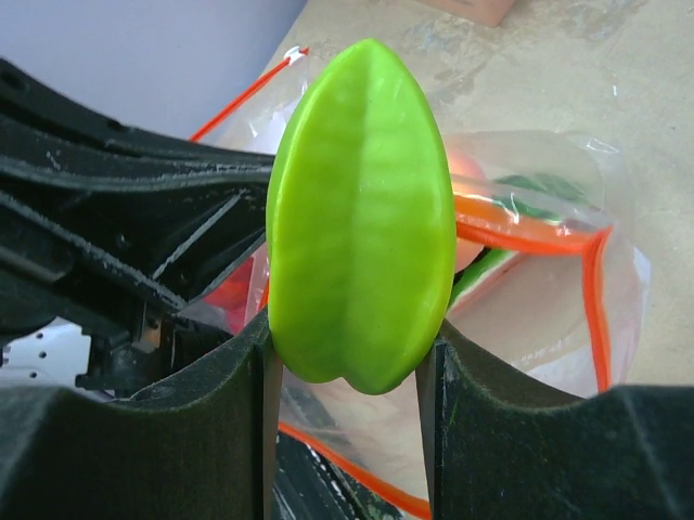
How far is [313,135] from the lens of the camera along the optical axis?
9.8 cm

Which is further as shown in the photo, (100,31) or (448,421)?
(100,31)

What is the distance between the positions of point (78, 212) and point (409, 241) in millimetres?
118

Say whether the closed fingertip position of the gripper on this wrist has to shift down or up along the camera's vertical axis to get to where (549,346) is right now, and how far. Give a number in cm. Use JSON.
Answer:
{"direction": "down", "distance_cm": 4.5}

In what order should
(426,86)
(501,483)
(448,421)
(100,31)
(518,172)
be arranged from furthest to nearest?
(100,31) → (426,86) → (518,172) → (448,421) → (501,483)

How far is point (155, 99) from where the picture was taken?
56.7cm

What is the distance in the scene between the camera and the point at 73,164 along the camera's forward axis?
135mm

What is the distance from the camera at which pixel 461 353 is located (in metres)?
0.096

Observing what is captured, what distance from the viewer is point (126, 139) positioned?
0.510 feet

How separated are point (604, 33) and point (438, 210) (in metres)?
0.359

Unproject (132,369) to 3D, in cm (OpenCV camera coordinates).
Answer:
(-20.3, 9.6, 38.7)

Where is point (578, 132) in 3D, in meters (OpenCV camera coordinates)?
(0.182, -0.108, 0.342)

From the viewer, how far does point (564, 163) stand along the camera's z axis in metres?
0.342

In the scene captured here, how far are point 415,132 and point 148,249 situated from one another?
122 mm

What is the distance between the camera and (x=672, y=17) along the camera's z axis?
0.321 meters

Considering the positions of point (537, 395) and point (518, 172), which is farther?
point (518, 172)

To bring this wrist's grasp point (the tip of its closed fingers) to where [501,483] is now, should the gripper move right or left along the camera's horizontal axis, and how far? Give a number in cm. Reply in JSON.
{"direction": "right", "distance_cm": 2.3}

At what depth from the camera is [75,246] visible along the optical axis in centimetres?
14.4

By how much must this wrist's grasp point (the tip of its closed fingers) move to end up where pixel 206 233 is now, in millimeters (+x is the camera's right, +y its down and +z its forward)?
(-59, -29, 24)

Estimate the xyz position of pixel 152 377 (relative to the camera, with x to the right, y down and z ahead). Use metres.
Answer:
(-0.190, 0.105, 0.398)

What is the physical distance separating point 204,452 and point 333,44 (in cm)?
55.3

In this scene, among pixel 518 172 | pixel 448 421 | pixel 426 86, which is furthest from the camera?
pixel 426 86

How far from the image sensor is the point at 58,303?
0.147 meters

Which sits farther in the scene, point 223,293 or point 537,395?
point 223,293

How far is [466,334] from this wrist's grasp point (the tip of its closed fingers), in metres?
0.233

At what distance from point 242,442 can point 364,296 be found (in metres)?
0.043

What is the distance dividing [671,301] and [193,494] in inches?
12.83
